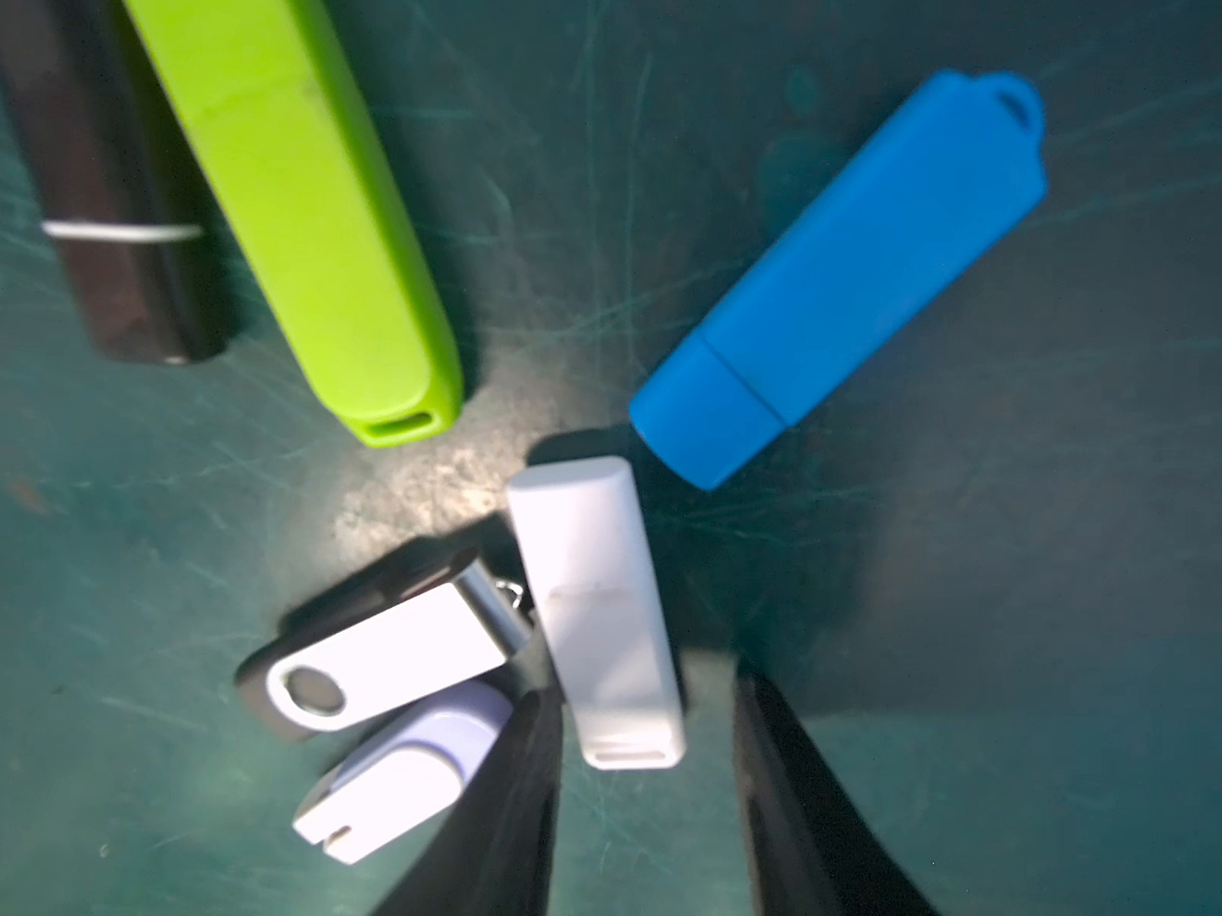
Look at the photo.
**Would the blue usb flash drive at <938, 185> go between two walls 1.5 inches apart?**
Yep.

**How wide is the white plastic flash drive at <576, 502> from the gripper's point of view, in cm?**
~2.0 centimeters.

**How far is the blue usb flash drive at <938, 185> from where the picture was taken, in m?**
~0.057 meters.

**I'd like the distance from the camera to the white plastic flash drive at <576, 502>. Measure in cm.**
~7.7 centimeters.

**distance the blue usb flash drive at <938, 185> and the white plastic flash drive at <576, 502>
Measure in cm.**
~5.8 centimeters.

